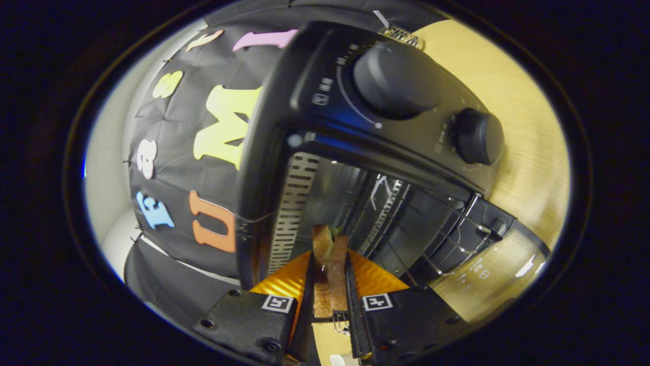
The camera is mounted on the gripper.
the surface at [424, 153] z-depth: 0.065 meters
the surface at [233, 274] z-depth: 0.565 meters
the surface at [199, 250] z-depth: 0.526 meters
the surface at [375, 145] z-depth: 0.063 meters
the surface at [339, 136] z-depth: 0.060 meters
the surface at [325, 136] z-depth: 0.061 meters
